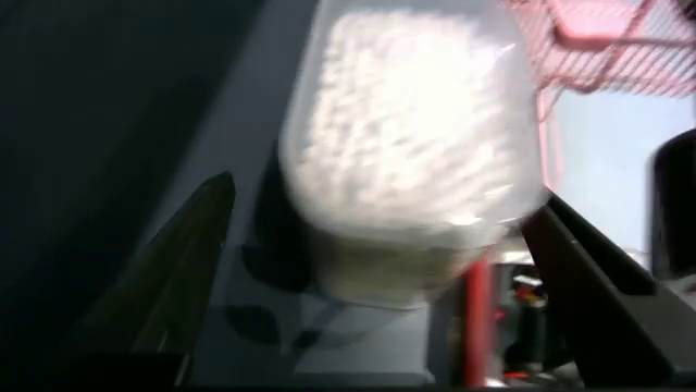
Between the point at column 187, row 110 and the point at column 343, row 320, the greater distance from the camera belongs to the point at column 187, row 110.
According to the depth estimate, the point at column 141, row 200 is 17.6 cm from the camera.
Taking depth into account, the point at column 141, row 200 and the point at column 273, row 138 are 7.2 cm apart.
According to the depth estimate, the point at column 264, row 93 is 21.1 cm from the camera.
